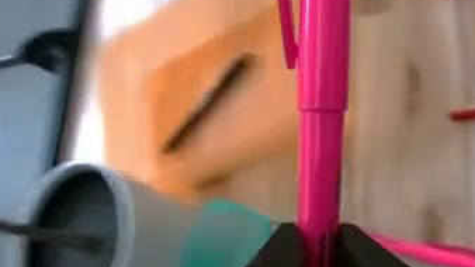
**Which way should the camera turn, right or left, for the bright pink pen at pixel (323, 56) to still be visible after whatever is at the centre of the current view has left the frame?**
Right

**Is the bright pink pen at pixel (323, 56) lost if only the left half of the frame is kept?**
Yes

